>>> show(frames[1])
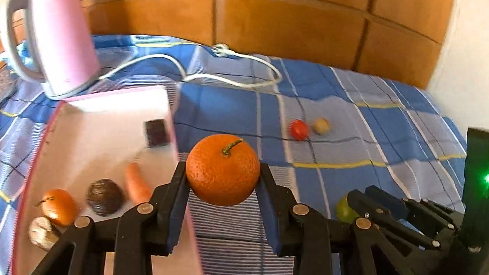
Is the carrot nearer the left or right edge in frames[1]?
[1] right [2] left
2

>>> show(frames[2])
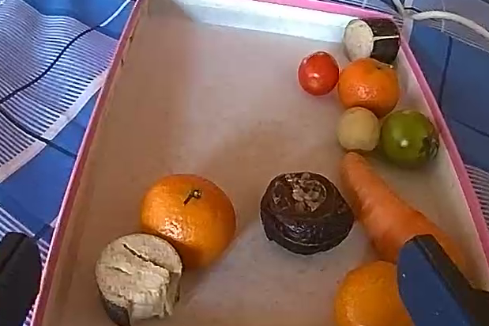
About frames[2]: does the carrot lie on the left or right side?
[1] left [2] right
2

